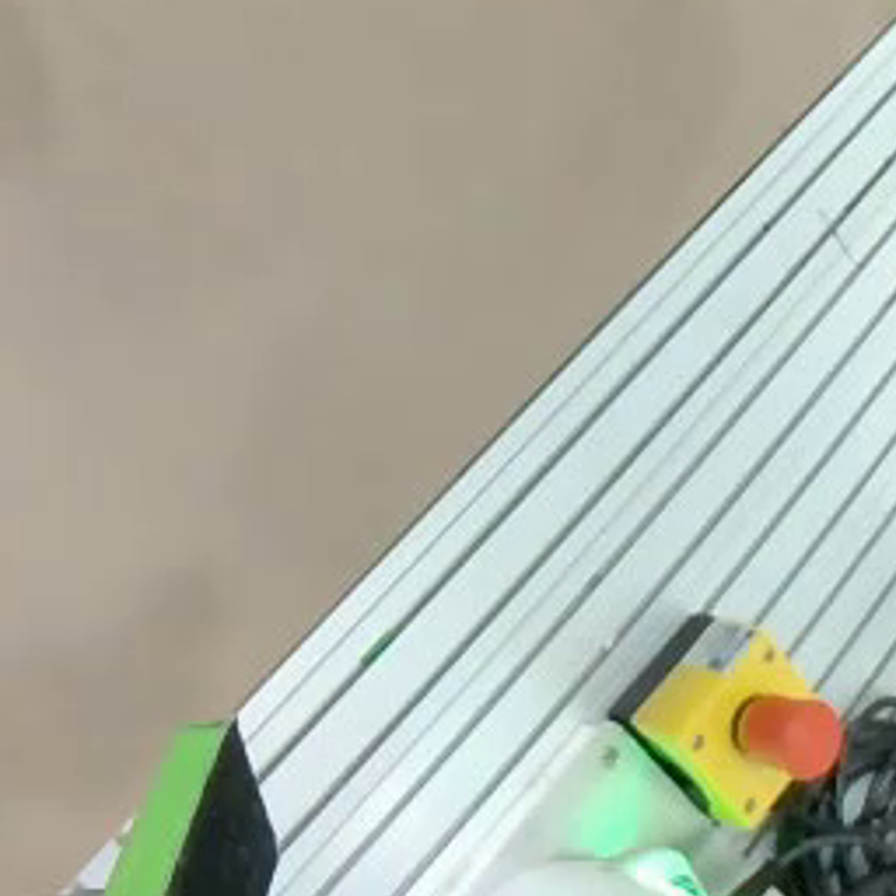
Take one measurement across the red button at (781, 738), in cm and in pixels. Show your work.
Actual span ≈ 4.9 cm
Edges: (736, 738), (841, 738)
Span in the image = 841 - 736 = 105 px
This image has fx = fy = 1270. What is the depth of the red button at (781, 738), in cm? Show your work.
Depth = focal length * actual span / span in the image = 1270 * 4.9 / 105 = 59.3 cm
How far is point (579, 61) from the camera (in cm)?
46.4
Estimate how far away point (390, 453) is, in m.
0.418
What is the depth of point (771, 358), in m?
0.682
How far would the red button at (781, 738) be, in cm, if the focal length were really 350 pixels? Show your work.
Depth = focal length * actual span / span in the image = 350 * 4.9 / 105 = 16.3 cm
